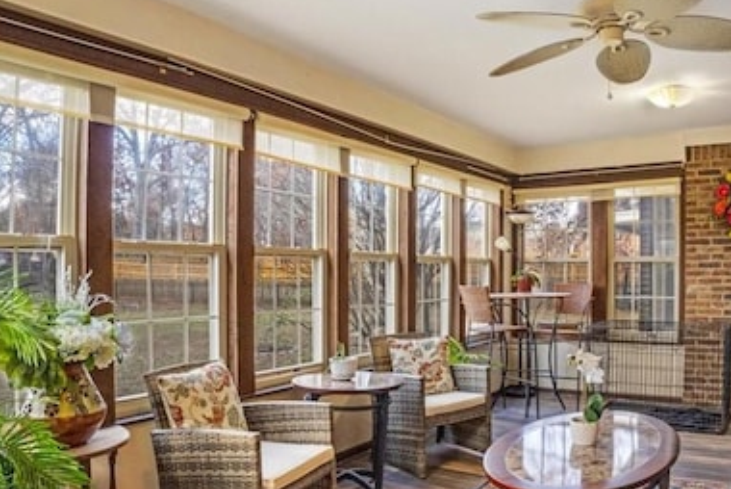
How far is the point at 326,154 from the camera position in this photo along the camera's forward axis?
408 centimetres

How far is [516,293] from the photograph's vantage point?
5.55 m

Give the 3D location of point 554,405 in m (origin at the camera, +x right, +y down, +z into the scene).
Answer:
(1.72, 1.46, 5.41)

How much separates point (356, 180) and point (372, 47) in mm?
1064

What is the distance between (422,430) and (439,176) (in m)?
2.37

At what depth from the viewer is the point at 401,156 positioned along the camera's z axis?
472 cm

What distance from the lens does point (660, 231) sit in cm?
573

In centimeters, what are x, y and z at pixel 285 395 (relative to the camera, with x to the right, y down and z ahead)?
(-46, 91, 374)

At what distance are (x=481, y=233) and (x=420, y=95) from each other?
80.5 inches

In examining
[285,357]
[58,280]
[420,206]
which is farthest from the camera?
[420,206]

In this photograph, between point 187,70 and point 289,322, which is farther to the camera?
point 289,322

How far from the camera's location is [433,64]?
12.6ft

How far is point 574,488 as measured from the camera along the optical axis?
83.2 inches

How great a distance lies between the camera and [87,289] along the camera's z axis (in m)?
2.75

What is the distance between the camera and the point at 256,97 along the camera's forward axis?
11.8 feet

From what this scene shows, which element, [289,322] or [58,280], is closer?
[58,280]

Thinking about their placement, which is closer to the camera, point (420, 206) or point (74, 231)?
point (74, 231)

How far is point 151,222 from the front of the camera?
3.25 m

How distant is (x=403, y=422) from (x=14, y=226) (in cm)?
224

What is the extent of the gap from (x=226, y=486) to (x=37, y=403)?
0.76 metres

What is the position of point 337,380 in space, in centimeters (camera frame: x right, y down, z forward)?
(-14, 75, 343)

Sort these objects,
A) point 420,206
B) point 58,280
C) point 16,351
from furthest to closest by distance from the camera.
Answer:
point 420,206
point 58,280
point 16,351

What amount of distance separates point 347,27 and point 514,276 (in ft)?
11.6
